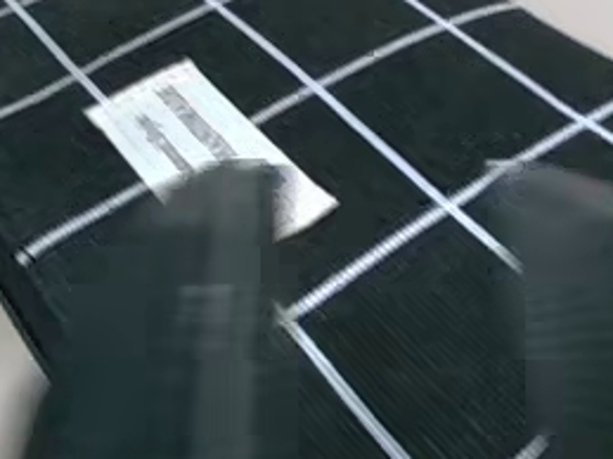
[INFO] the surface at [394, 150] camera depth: 0.169 meters
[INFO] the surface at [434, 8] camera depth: 0.195 meters
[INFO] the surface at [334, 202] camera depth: 0.163 meters
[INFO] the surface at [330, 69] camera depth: 0.184 meters
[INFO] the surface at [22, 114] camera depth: 0.179 meters
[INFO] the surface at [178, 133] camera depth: 0.175 meters
